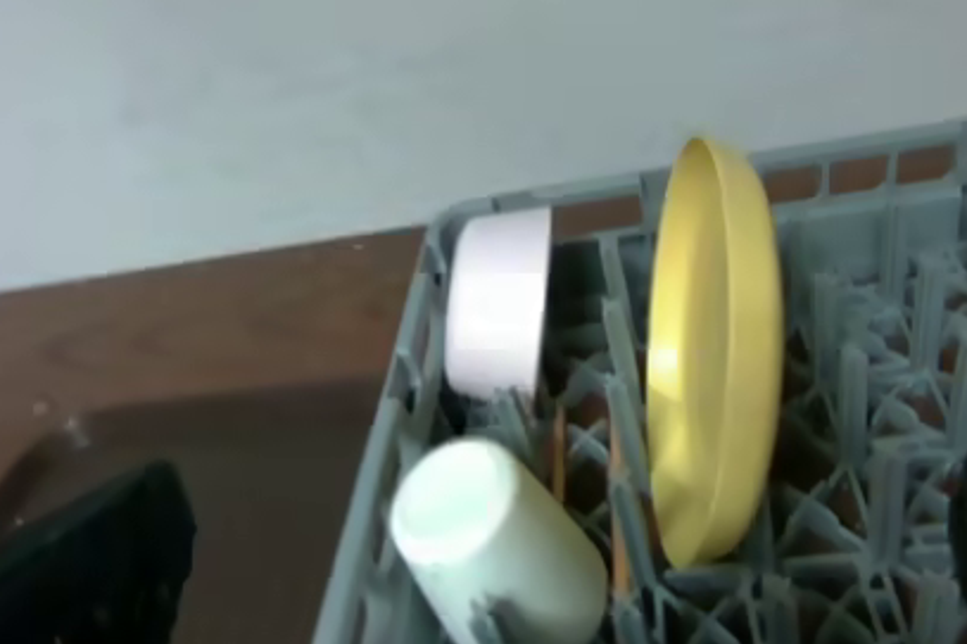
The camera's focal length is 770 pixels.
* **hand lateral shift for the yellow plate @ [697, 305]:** right 7.0 centimeters
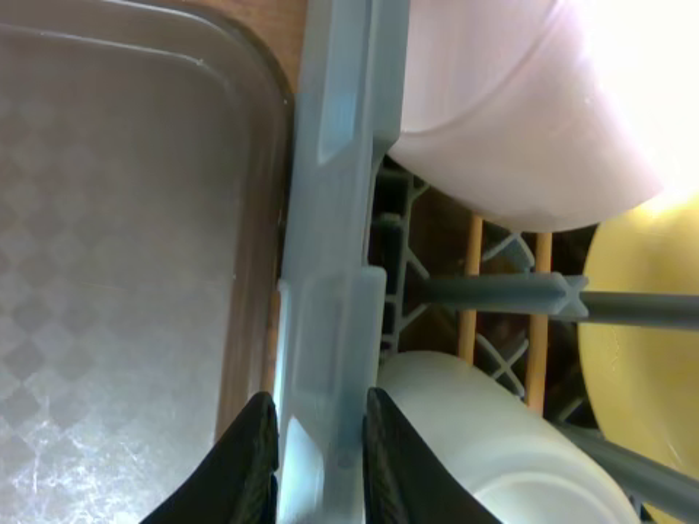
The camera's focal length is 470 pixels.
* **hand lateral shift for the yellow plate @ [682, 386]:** right 13.7 centimeters
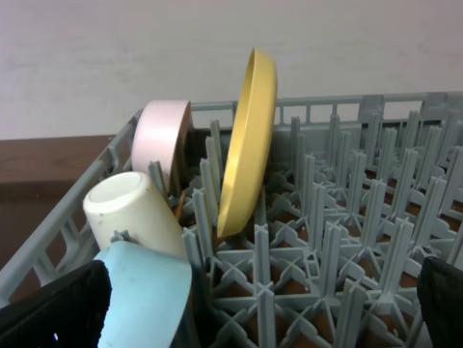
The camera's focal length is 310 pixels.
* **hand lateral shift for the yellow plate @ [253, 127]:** left 0.4 centimeters
